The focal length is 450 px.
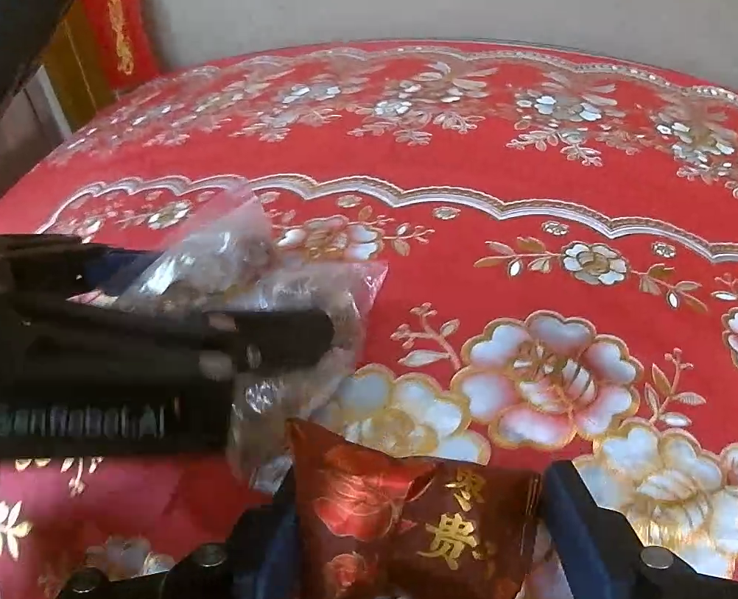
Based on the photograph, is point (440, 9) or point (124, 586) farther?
point (440, 9)

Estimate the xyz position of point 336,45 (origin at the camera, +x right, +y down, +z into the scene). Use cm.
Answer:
(-4.6, -30.0, 47.4)

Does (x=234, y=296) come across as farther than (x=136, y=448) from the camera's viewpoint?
Yes

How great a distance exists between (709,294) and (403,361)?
0.432ft

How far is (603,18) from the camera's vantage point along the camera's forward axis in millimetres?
351

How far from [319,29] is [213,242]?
447mm

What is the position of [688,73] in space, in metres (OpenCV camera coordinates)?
(0.314, -0.251, 0.342)

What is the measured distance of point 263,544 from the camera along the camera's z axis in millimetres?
77

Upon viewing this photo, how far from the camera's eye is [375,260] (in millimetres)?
192

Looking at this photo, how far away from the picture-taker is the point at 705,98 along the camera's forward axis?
297 millimetres

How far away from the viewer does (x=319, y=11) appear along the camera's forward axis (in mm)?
470

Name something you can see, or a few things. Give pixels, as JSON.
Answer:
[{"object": "clear bag", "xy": [232, 277]}]

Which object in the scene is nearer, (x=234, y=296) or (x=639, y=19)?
(x=234, y=296)

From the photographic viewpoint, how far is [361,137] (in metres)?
0.279

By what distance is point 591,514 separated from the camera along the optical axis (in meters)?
0.077

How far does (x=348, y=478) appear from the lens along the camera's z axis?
94 millimetres

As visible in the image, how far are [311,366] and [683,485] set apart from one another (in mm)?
125

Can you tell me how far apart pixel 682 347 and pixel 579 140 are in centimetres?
15.8
